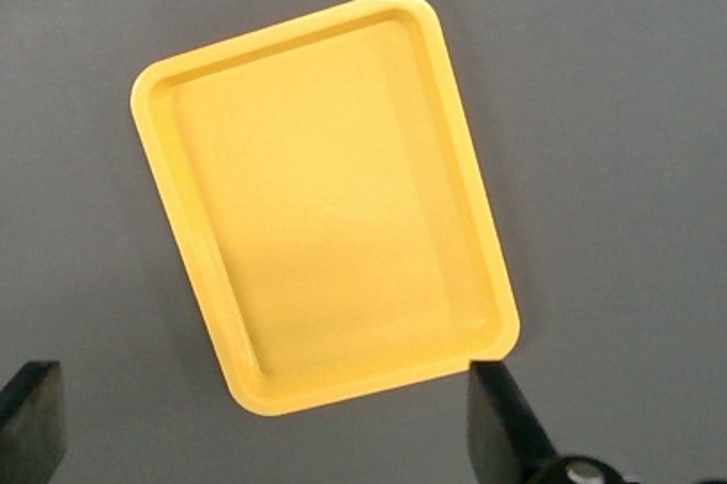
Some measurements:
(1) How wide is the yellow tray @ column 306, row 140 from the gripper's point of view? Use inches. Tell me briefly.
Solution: Measured across, the yellow tray @ column 306, row 140 comes to 10.3 in.
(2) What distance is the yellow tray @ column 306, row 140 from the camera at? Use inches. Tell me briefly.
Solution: The yellow tray @ column 306, row 140 is at a depth of 23.9 in.
